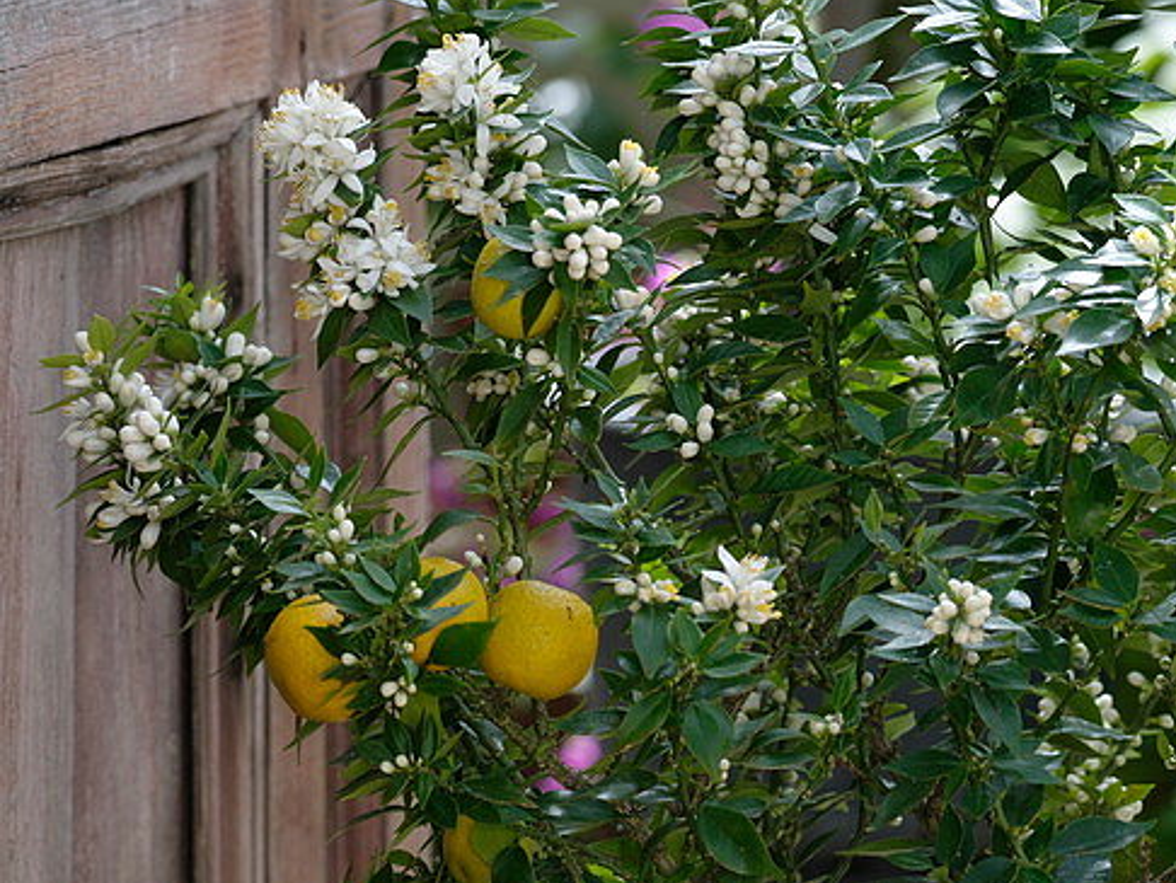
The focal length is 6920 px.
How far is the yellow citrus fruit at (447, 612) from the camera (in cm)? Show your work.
Endpoints: (425, 557), (425, 663)
True span ~ 7.0 cm
Span in the image = 663 - 557 = 106 px
Depth = focal length * true span / span in the image = 6920 * 7.0 / 106 = 457.0 cm
